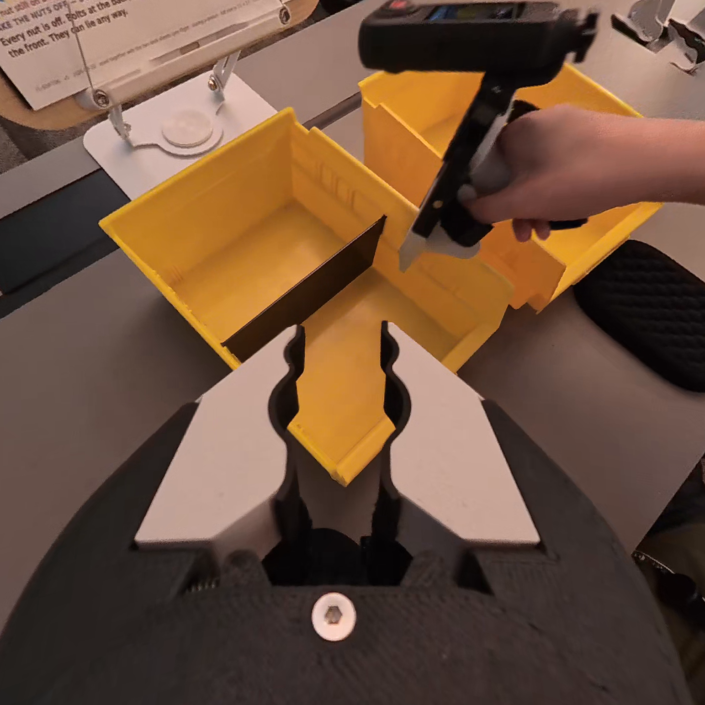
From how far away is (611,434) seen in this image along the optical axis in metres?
0.375

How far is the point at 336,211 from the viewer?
412mm

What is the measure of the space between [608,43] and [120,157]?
76.1cm

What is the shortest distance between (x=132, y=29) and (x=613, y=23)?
809mm

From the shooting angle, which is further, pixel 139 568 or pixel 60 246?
pixel 60 246

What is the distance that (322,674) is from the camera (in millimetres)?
44

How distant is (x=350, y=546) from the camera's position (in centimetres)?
31.6

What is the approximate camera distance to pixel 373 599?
0.051 metres

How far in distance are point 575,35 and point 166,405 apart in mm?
401

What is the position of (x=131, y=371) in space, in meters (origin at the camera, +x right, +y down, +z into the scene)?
(-0.221, 0.019, 0.362)

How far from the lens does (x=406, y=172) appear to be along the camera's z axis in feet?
1.362

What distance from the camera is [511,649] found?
0.153 ft

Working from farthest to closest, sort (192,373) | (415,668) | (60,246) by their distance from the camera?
(60,246), (192,373), (415,668)

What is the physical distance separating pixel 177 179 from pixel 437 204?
0.752 feet

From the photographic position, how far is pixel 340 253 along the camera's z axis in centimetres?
34.6

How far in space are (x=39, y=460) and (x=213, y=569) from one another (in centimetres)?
37.4

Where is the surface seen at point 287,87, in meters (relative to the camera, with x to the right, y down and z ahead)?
(-0.093, -0.375, 0.527)

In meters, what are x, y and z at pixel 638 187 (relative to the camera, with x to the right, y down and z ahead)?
(0.168, -0.097, 0.222)

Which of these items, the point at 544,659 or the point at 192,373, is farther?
the point at 192,373

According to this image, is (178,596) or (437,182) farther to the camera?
(437,182)

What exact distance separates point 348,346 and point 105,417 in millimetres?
245

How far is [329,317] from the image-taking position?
40.0 centimetres

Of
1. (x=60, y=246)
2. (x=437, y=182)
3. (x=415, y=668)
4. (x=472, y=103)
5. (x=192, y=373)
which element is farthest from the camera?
(x=60, y=246)
